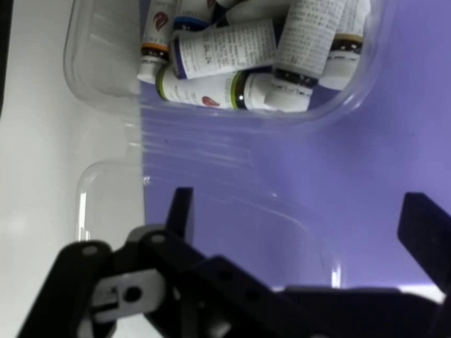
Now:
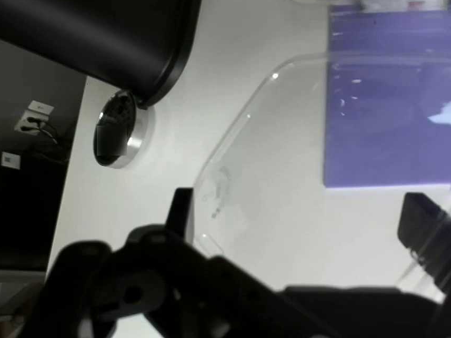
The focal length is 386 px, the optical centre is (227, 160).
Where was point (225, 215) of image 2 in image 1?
hidden
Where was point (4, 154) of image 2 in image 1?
out of view
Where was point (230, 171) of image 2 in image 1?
hidden
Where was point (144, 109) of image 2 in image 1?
out of view
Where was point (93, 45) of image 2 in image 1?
out of view
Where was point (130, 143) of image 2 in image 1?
out of view
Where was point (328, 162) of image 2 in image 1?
hidden
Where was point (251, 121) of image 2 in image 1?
[72, 204]
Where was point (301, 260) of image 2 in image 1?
out of view
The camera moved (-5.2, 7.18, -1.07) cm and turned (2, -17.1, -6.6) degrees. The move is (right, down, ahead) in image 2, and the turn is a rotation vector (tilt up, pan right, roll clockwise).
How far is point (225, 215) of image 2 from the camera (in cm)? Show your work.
Same point in image 1: hidden, so can't triangulate
Estimated depth ≈ 33.4 cm
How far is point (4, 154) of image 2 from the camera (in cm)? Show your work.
Same point in image 1: out of view, so can't triangulate
Estimated depth ≈ 188.5 cm
